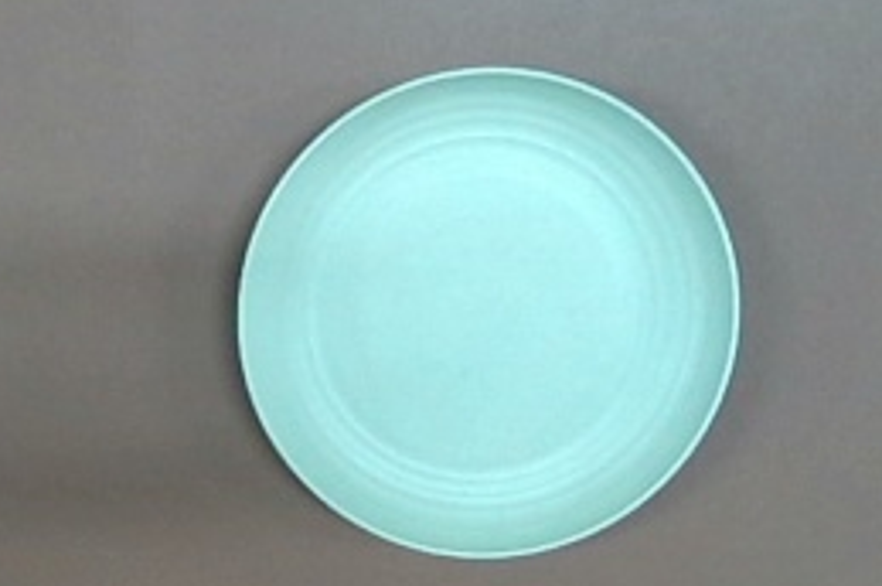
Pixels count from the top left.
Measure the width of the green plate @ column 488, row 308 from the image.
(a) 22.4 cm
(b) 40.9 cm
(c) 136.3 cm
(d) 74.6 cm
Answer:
(a) 22.4 cm
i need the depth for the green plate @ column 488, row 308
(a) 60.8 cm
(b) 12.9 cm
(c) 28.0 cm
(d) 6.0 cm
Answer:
(a) 60.8 cm
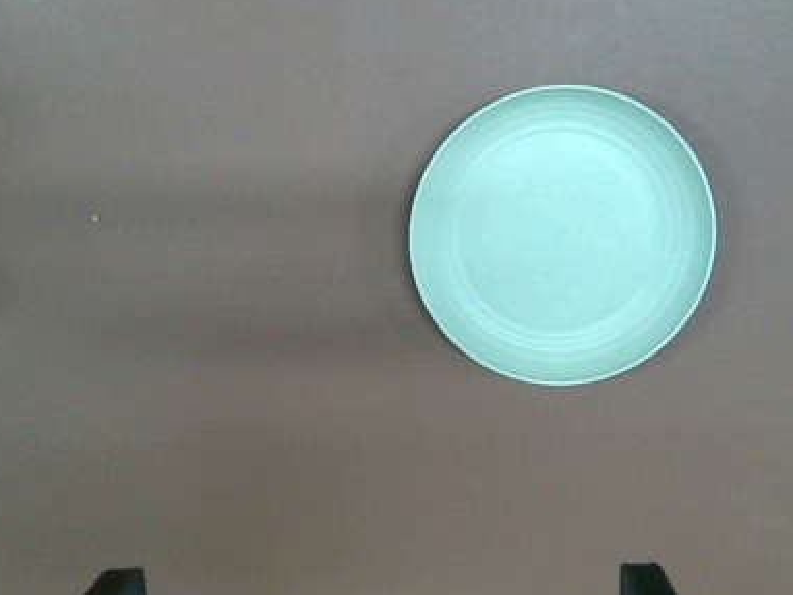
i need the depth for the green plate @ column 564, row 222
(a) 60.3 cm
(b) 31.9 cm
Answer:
(a) 60.3 cm
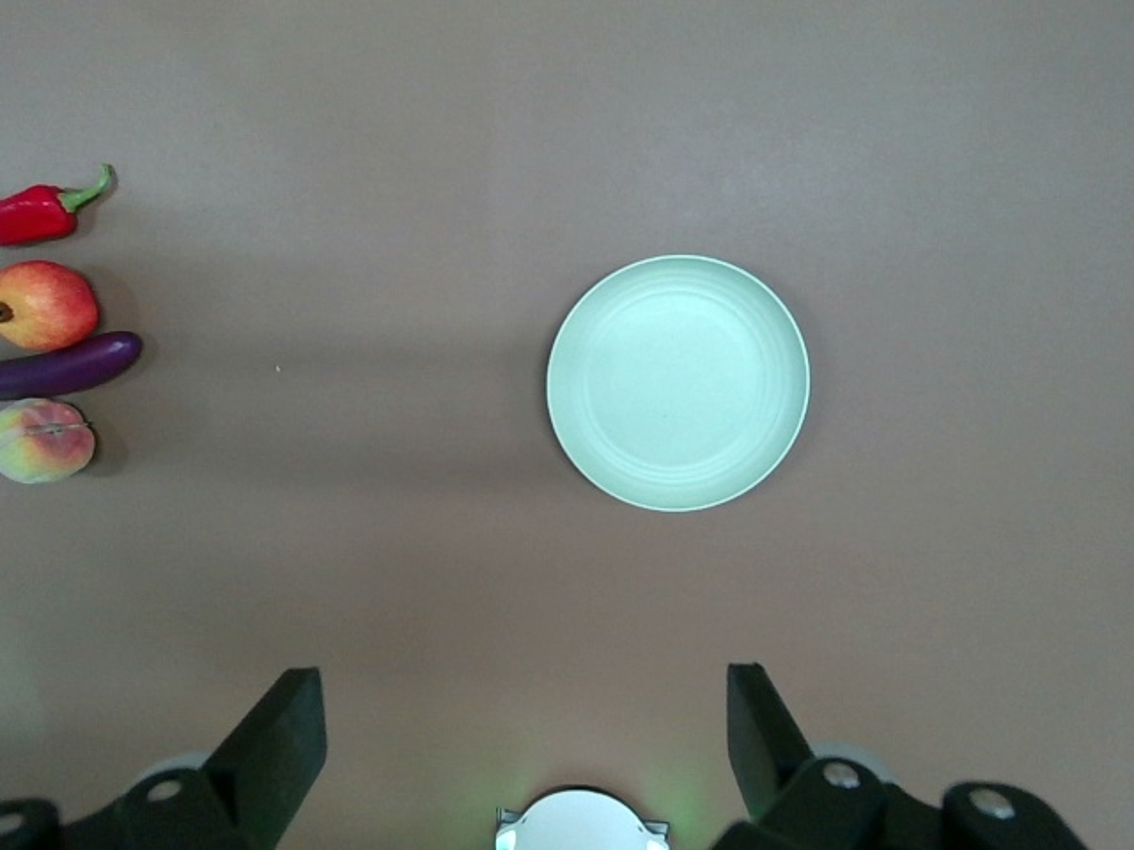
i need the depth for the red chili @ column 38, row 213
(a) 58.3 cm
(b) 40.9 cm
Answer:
(a) 58.3 cm
